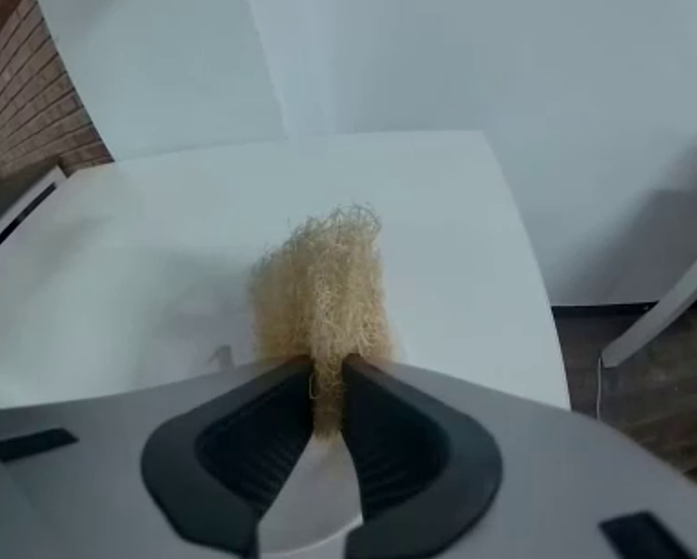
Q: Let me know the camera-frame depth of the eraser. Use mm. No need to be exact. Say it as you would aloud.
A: no eraser in this image
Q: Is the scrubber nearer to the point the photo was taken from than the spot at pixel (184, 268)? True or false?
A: true
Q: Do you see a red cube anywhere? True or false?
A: false
